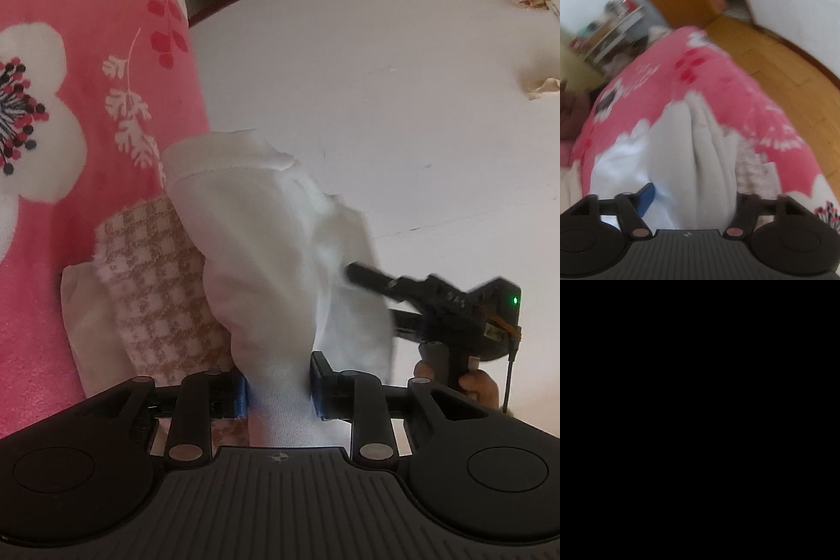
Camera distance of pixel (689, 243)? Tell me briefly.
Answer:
Looks like 4.7 cm.
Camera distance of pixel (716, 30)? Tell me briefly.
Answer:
Looks like 144.6 cm.
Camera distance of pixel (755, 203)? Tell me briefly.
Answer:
Looks like 8.0 cm.
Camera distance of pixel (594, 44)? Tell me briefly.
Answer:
Looks like 119.0 cm.
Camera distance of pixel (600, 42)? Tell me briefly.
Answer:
Looks like 118.8 cm.
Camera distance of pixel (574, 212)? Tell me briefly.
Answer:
Looks like 5.7 cm.
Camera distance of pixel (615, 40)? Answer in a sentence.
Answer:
Pixel (615, 40) sits about 124.1 cm away.
